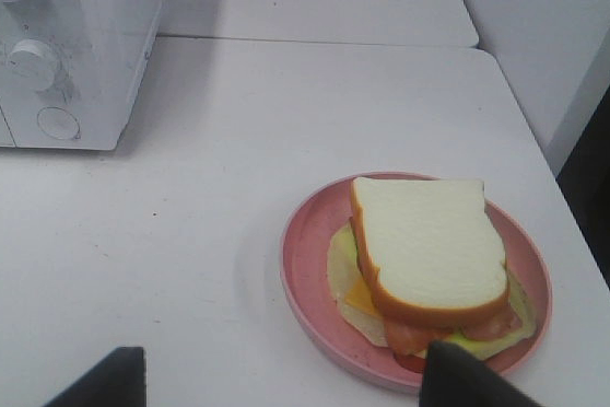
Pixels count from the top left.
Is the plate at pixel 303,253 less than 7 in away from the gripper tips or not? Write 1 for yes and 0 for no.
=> 0
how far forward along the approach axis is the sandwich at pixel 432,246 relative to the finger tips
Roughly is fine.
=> Still 27 cm.
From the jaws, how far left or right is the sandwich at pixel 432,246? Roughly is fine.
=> Around 11 cm to the right.
